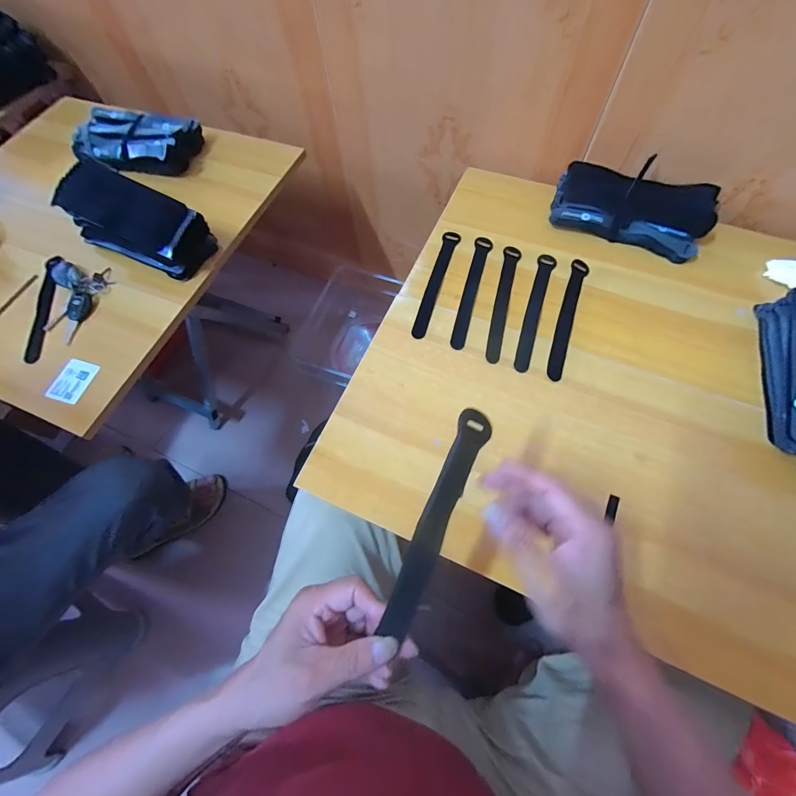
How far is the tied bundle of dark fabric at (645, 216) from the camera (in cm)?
51.5
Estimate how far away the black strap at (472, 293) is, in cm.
50.7
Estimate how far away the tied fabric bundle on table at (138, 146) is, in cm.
65.5
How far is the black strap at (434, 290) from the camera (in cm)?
51.8
